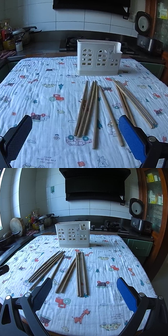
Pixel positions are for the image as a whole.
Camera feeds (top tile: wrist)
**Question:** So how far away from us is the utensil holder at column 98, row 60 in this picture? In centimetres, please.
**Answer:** 43.3

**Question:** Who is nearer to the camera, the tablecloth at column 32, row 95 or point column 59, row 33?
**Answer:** tablecloth at column 32, row 95

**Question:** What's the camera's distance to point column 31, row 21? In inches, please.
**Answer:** 39.2

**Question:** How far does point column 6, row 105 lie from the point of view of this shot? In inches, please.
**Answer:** 10.7

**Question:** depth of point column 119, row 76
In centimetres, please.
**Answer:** 48.1

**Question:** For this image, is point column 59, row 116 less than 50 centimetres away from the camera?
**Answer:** yep

